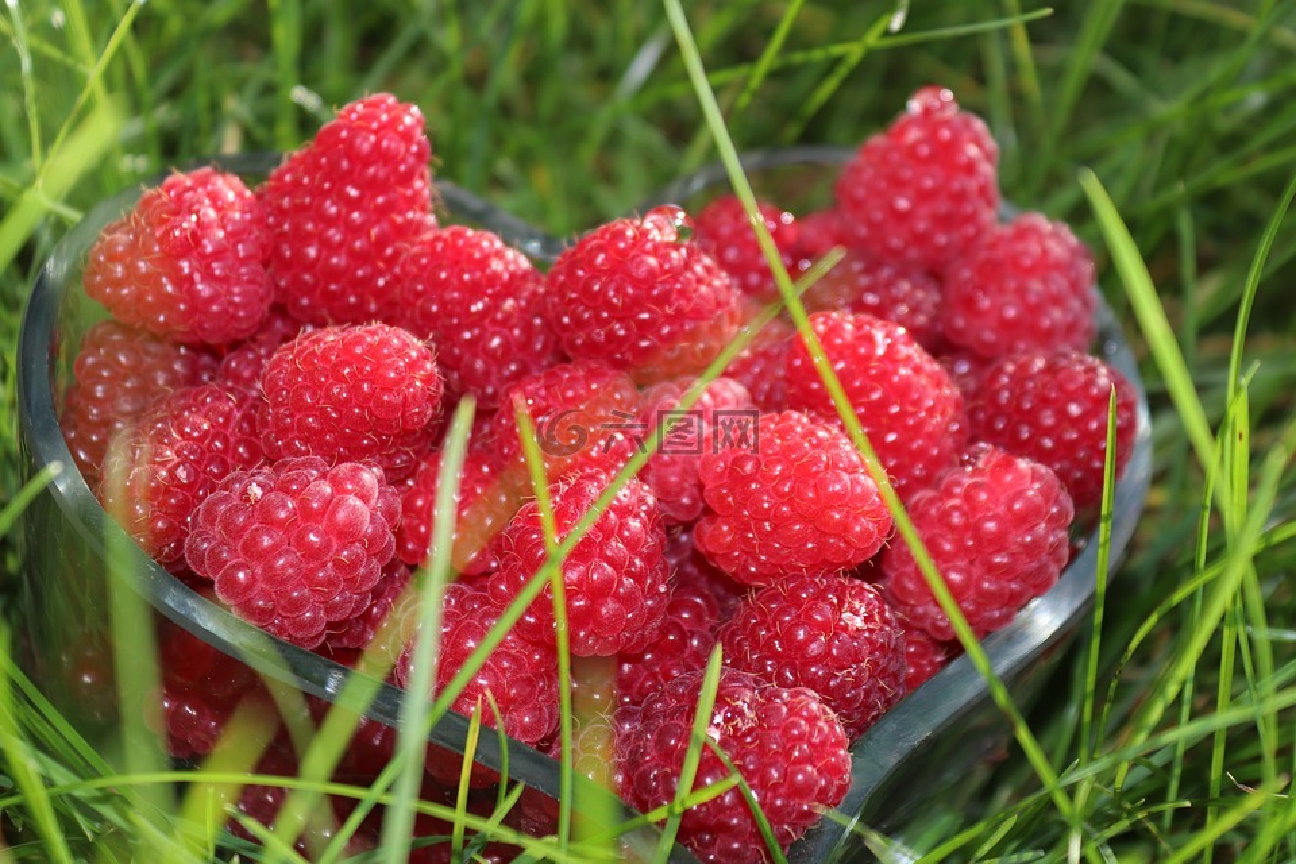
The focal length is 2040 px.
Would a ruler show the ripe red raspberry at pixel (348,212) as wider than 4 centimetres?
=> No.
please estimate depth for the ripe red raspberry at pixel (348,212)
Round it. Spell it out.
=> Twenty-two centimetres.
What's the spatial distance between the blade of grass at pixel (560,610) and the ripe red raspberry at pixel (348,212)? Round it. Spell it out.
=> Six centimetres.
